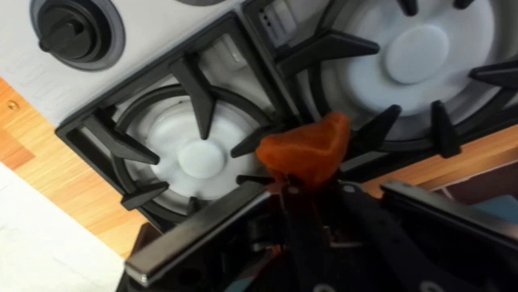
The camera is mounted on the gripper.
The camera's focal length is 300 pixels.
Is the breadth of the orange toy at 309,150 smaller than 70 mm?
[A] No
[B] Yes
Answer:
B
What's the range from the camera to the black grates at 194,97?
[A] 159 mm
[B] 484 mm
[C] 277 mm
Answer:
A
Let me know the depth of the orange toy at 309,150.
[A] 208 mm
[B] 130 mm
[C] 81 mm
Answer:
B
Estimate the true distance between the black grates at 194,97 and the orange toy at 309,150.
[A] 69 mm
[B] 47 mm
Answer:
A
